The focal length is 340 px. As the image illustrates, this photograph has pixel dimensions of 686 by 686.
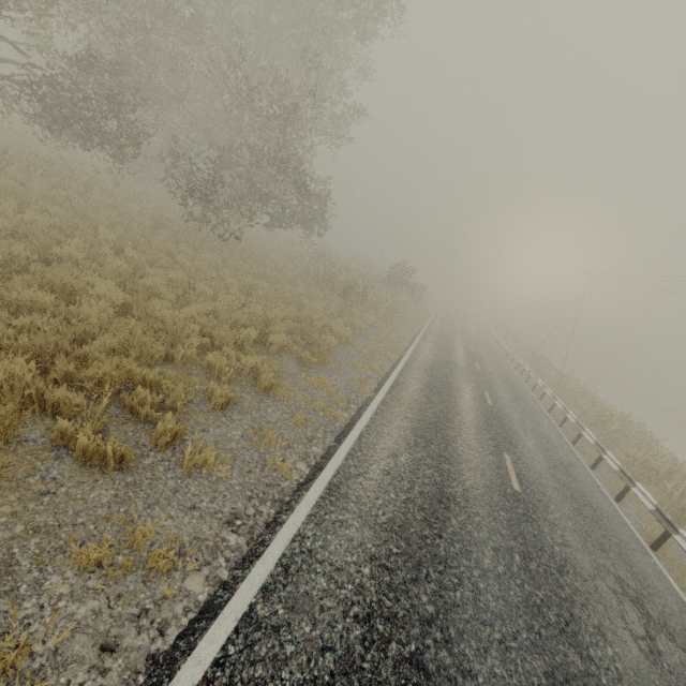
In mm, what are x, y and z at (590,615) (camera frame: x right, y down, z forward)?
(3590, 3964, 4984)

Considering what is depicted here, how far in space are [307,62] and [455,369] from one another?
50.4 feet

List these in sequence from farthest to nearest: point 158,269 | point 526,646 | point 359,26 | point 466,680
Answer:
point 359,26, point 158,269, point 526,646, point 466,680

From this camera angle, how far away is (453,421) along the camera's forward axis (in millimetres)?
9680

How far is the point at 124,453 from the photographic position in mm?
4023

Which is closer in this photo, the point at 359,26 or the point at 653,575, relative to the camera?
the point at 653,575

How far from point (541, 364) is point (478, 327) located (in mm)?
21377

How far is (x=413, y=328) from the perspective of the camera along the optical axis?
72.7 feet

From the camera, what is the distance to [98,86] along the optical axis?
36.5 feet

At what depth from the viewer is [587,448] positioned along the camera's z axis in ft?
49.2

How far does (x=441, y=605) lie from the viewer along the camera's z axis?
4.03 m

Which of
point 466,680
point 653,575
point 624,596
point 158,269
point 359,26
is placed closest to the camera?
point 466,680

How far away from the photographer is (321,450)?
6.07m

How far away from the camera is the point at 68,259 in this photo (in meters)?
8.21

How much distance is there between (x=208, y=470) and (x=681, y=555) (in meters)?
12.4

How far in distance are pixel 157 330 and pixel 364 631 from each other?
635cm

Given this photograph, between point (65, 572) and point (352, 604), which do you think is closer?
point (65, 572)

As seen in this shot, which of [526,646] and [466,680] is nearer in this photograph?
[466,680]

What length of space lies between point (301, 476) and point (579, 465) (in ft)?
35.6

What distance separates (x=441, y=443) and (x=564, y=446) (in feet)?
25.6

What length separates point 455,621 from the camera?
12.8 ft

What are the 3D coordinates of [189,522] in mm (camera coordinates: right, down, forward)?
(-1718, 2006, 3832)
